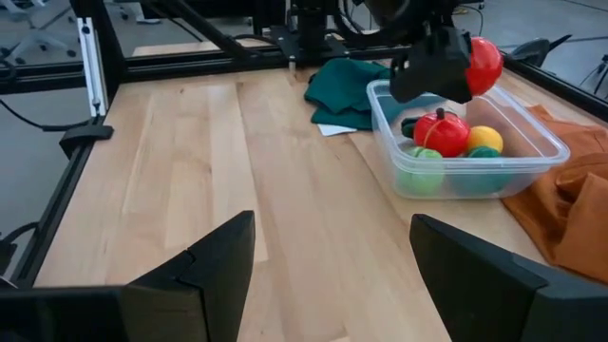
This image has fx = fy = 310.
Operator: The round red toy tomato at (442, 129): nearer than 500 mm to the end effector's fingertips?
Robot: yep
Operator: Need the left-right offset of the orange cloth at (558, 209) wrt the fingertips.
Robot: right 227 mm
Operator: Give the along-axis distance from the fingertip plane to the ball at (484, 137).
Robot: 249 mm
Operator: Tell me if the ball at (484, 137) is further right than the fingers.
Robot: yep
Operator: How far does the TCP still need to travel forward to reach the level of the orange cloth at (558, 209)?
Robot: 161 mm
